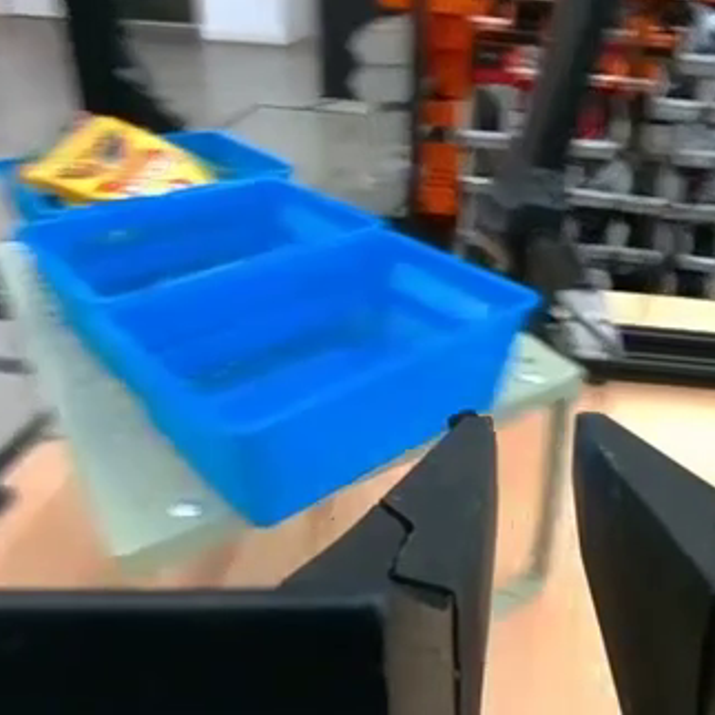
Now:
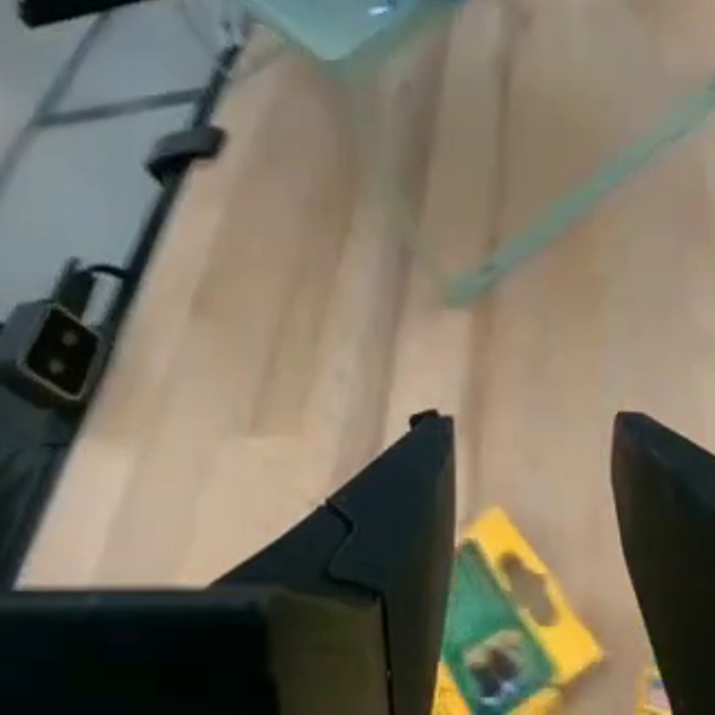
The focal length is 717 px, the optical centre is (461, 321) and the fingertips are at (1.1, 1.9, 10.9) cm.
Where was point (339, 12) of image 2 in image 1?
[142, 505]
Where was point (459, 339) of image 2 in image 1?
out of view
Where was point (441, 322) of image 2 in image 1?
out of view
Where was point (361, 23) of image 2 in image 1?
[157, 523]
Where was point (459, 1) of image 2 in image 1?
[260, 528]
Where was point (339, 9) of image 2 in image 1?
[144, 502]
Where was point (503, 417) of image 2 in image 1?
out of view
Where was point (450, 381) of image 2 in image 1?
out of view
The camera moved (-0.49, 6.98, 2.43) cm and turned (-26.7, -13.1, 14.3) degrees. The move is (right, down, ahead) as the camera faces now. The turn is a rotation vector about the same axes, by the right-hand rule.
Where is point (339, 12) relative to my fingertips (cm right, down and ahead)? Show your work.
Same point in image 1: (142, 505)
Lens distortion: small
With the camera's turn undone = (142, 505) rotated by (26.7, 13.1, -14.3) degrees = (339, 213)
Parallax in y = 213 - 12 = 201 px
Pixels from centre = 213 - 321 = -108 px
Depth = (focal length * move down - pixels from centre * move ahead) / parallax = (717 * 6.98 - (-108) * 2.43) / 201 = (5004.66 - (-262.44)) / 201 = 5267.1 / 201 = 26.2 cm
Right of the camera = (x - centre x) * depth / focal length = (339 - 461) * 26.2 / 717 = -4.5 cm
Down from the camera = (y - centre y) * depth / focal length = (12 - 321) * 26.2 / 717 = -11.3 cm
From the fingertips = (right, down, depth) - fingertips = (-4.5, -11.3, 26.2) - (1.1, 1.9, 10.9) = (-5.6, -13.2, 15.3) cm
Between the fingers? no
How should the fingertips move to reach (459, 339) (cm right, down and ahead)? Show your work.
Same point in image 1: out of view, so can't triangulate
Estimated depth ≈ 35.5 cm
Right of the camera = (x - centre x) * depth / focal length = (459 - 461) * 35.5 / 717 = -0.1 cm
Down from the camera = (y - centre y) * depth / focal length = (339 - 321) * 35.5 / 717 = 0.9 cm
From the fingertips = (right, down, depth) - fingertips = (-0.1, 0.9, 35.5) - (1.1, 1.9, 10.9) = (-1.2, -1.0, 24.6) cm
Between the fingers? no
